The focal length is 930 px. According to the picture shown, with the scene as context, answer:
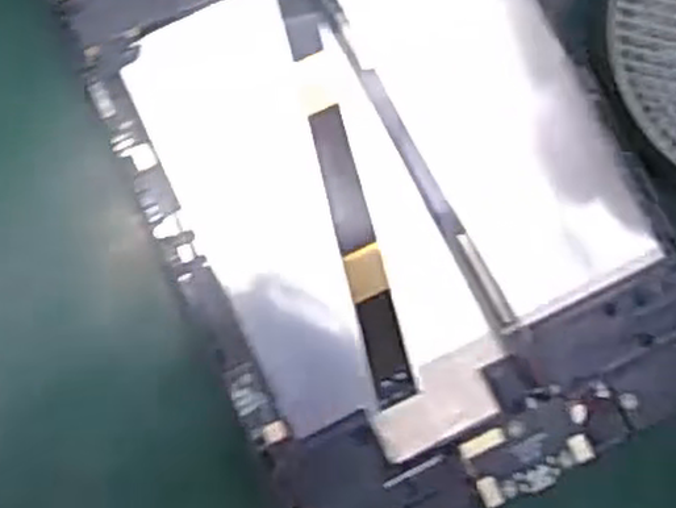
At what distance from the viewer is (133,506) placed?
32.4 centimetres

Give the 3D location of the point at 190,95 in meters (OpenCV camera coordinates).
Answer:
(-0.049, -0.052, 0.299)

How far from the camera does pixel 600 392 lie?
0.312 meters

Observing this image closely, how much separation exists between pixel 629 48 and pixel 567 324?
102mm

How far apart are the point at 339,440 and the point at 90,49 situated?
14.6 cm

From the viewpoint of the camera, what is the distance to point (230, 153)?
302 mm

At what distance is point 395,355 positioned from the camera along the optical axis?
0.307 m

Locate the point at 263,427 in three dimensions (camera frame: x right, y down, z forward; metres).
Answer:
(-0.024, 0.053, 0.298)

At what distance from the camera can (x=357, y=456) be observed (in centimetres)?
30.2

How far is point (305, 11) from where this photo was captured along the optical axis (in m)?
0.302

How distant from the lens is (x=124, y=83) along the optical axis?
29.3cm

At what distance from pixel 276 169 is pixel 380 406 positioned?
81 millimetres

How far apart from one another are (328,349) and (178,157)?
7.8 centimetres

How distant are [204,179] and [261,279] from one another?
37mm

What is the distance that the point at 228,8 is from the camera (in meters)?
0.299

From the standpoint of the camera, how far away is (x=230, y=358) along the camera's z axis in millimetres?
298

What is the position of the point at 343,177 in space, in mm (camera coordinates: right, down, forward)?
(1, -26, 304)

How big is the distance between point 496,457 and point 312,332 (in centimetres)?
6.8
